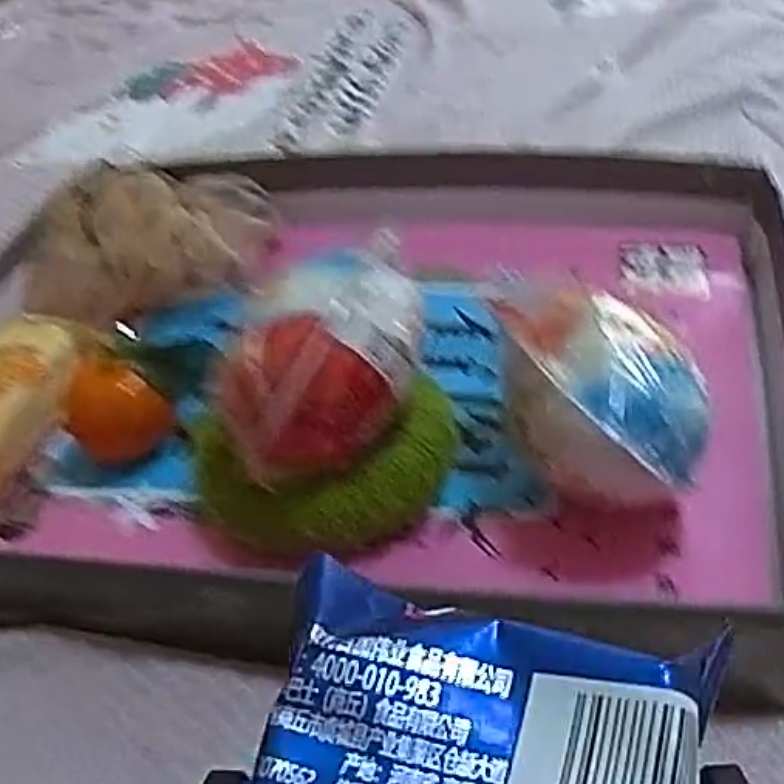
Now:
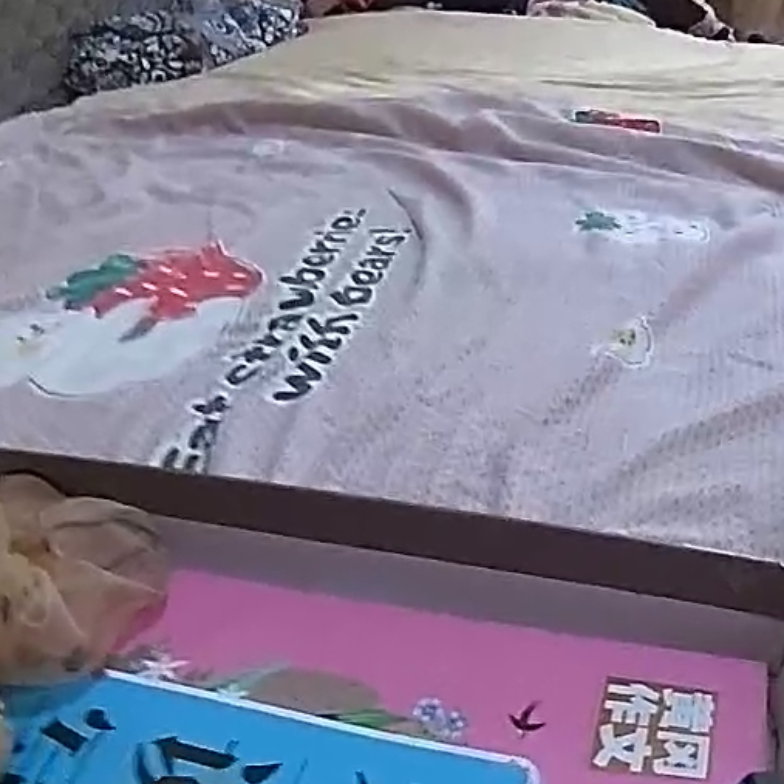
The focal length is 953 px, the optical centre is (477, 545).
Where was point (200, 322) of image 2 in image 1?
[256, 93]
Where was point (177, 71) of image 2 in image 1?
out of view
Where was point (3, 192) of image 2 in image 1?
[40, 42]
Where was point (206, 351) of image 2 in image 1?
[268, 110]
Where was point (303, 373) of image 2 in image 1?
[353, 113]
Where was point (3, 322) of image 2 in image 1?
[81, 117]
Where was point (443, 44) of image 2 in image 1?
out of view
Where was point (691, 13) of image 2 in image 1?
out of view
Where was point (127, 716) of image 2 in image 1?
hidden
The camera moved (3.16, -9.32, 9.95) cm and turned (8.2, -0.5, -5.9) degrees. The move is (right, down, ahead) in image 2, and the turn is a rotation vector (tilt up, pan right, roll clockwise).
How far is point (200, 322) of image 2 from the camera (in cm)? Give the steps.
In image 1: (256, 93)
Lens distortion: too large to triangulate
Estimated depth ~ 42.6 cm
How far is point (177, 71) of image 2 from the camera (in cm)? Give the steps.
In image 1: out of view, so can't triangulate
Estimated depth ~ 103.6 cm
